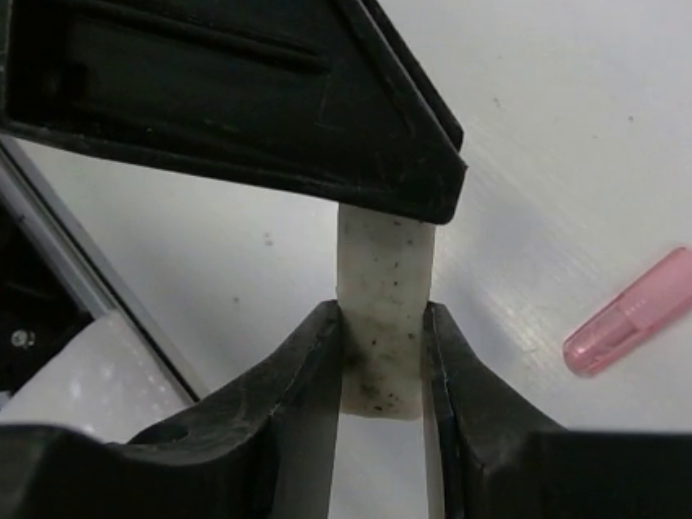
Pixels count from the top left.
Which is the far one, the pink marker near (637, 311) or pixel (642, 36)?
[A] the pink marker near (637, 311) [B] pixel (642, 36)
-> [B] pixel (642, 36)
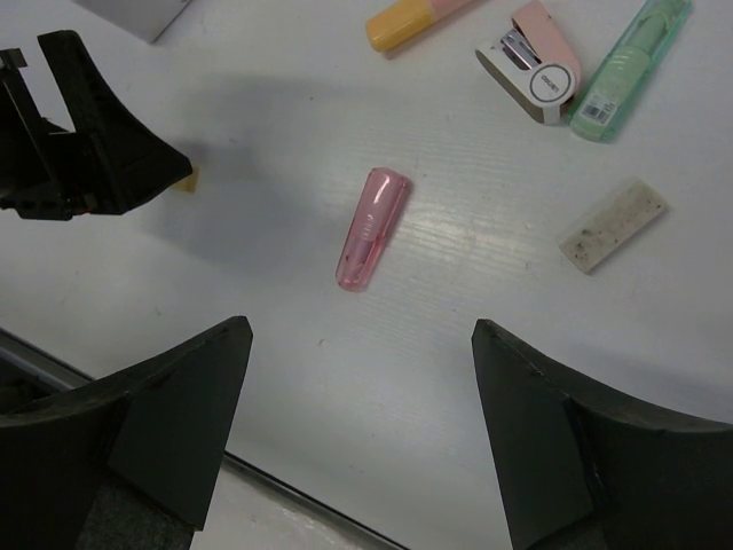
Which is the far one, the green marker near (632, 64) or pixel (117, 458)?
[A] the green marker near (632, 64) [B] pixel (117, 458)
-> [A] the green marker near (632, 64)
